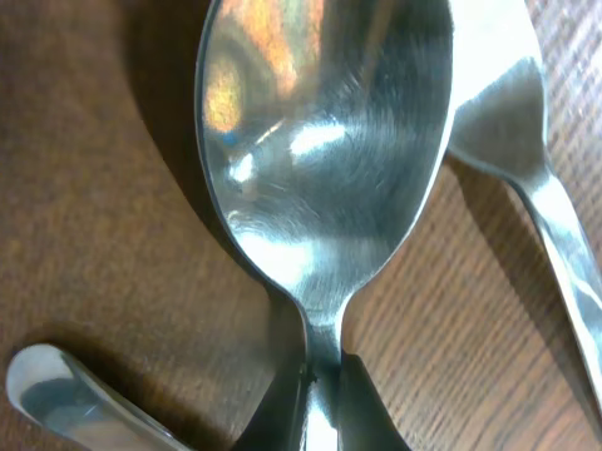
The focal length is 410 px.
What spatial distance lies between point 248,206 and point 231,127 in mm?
15

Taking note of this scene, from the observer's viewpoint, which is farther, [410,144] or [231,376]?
[231,376]

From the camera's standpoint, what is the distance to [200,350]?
0.306 feet

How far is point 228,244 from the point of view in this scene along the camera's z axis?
0.085m

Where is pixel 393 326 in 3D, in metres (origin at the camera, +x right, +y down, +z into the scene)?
(0.022, 0.024, 0.094)

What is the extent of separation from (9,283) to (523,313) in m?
0.114

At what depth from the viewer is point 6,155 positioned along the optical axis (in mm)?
76

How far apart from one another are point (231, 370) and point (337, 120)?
6.2cm

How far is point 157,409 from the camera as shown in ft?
0.324

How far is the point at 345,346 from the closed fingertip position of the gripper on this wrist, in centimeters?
0.9

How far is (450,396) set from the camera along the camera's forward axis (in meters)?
0.103

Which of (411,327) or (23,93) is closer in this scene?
(23,93)

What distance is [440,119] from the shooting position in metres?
0.071

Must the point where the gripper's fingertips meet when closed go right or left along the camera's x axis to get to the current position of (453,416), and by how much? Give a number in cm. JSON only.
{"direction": "right", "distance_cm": 3.6}

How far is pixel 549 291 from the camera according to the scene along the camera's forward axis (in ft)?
0.306

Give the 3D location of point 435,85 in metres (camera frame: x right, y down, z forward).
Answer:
(0.023, -0.024, 0.069)

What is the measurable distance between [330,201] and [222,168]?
2.1 cm

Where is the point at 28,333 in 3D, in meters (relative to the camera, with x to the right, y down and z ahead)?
(-0.058, 0.023, 0.090)

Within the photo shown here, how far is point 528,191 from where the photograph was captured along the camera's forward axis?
3.11 inches

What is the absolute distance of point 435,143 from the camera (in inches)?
2.86

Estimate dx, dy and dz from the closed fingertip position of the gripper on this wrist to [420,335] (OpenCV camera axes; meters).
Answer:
(0.024, -0.008, 0.001)

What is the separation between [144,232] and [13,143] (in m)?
0.027
